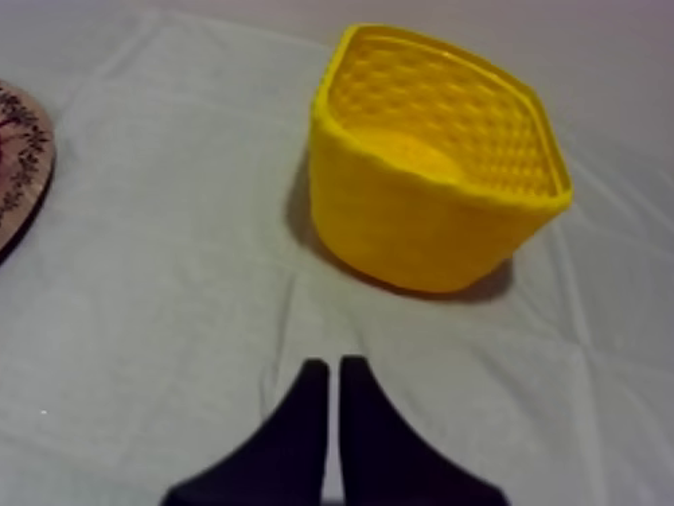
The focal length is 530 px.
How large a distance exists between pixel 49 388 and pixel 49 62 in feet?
1.184

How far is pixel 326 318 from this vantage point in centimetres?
33.1

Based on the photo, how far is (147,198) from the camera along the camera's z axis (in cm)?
36.0

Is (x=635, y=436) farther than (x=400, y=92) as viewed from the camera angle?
No

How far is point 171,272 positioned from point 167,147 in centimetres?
13.1

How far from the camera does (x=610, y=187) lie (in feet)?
1.829

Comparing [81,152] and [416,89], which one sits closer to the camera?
[81,152]

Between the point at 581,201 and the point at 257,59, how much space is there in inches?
14.98

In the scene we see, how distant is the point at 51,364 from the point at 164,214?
137 millimetres

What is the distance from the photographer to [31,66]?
1.436ft

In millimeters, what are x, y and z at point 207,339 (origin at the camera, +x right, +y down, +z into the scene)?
(-76, 51, 298)

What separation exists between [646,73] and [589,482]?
0.548 metres

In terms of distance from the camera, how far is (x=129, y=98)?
43.5 cm

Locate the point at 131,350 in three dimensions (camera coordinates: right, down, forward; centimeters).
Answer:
(-11.8, 5.5, 27.9)

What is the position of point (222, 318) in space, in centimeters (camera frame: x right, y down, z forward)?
(-6.9, 3.9, 31.0)

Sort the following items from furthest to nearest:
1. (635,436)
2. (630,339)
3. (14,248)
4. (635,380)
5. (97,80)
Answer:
(97,80) → (630,339) → (635,380) → (635,436) → (14,248)

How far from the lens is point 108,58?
18.69 inches

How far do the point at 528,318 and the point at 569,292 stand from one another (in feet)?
0.204

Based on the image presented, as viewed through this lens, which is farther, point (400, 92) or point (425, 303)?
point (400, 92)

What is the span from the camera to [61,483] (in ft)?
0.708

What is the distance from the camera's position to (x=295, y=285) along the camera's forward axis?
0.341m

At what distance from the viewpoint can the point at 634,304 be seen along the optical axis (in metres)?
0.422

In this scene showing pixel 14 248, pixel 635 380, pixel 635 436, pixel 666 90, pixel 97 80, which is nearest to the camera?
pixel 14 248
